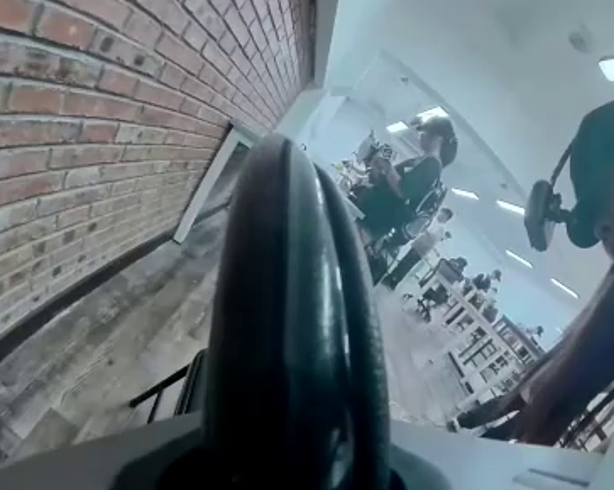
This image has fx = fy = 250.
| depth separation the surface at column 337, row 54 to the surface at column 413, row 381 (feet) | 1.0 |
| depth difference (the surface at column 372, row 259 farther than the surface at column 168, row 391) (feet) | 3.5 |
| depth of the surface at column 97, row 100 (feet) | 1.3 |
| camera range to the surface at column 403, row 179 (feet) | 5.0 |
